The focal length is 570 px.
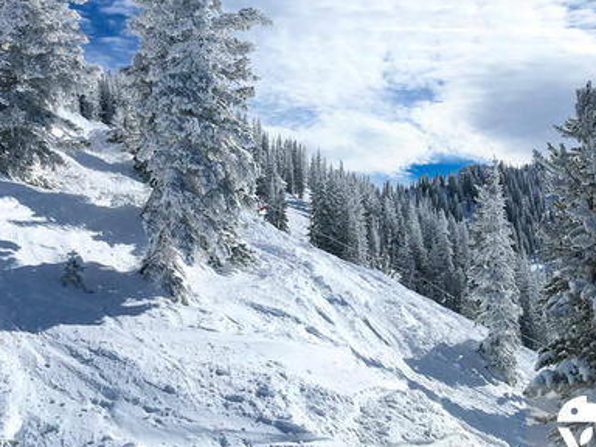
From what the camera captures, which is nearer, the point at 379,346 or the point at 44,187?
the point at 44,187

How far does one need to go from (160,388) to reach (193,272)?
339 inches

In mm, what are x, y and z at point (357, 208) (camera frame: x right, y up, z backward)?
(7673, 2096, -74327)

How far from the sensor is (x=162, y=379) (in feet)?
46.8

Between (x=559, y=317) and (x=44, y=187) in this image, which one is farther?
(x=44, y=187)

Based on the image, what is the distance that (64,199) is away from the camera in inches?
878

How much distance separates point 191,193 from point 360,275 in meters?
26.3

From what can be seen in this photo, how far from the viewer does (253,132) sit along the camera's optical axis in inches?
758

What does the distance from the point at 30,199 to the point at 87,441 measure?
1191 centimetres

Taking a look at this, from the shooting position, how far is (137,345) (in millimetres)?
15333

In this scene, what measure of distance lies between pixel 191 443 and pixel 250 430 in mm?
1497

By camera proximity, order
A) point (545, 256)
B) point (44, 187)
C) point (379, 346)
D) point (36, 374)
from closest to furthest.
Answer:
point (36, 374)
point (545, 256)
point (44, 187)
point (379, 346)

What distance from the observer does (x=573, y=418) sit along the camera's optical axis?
13691mm

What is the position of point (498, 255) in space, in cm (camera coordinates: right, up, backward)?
(1461, -217, -4256)

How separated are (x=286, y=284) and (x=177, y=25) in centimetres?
1346

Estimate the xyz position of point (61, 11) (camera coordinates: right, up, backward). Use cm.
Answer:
(-936, 835, -2136)

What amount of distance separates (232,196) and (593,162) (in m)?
10.5

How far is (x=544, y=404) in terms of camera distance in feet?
53.9

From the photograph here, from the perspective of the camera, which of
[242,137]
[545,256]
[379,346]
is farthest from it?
[379,346]

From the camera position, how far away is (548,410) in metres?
16.0

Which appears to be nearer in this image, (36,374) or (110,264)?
(36,374)

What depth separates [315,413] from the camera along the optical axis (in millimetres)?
15042

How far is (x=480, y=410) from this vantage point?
1240 inches
